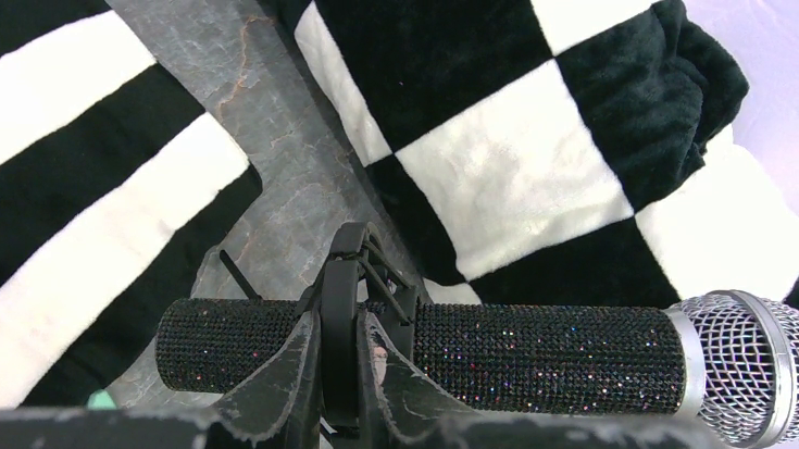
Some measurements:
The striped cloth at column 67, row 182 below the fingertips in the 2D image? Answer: no
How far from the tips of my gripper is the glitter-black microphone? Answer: around 110 millimeters
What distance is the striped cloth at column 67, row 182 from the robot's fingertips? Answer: around 262 millimeters
